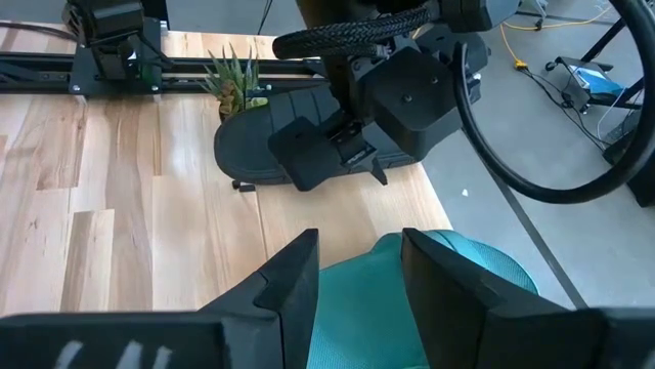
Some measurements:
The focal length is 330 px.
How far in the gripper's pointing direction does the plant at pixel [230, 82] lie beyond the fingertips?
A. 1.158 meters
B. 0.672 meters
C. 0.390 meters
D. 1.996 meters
C
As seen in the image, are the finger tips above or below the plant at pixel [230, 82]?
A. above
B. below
B
